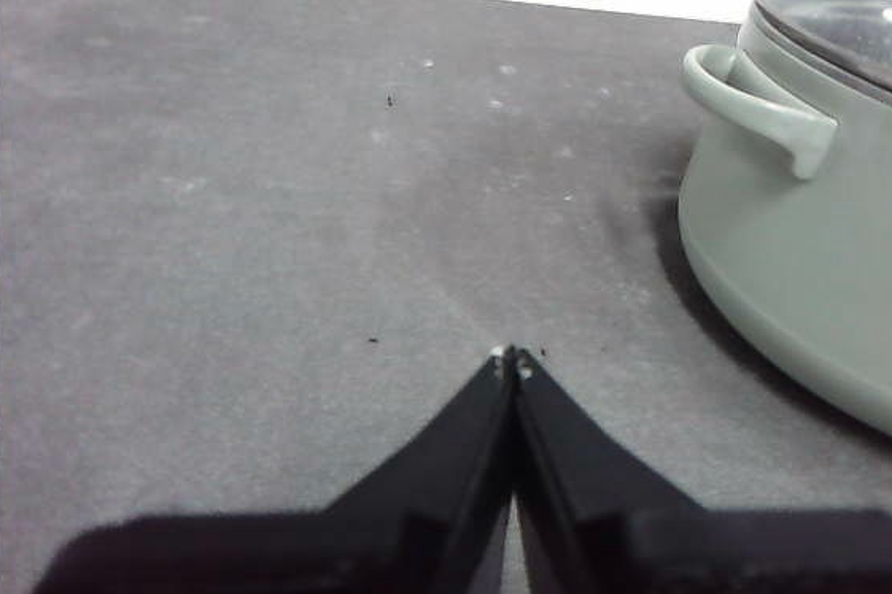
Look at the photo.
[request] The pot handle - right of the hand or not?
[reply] yes
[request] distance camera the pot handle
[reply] 24.9 cm
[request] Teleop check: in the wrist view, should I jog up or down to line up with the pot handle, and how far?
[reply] up: 2.0 cm
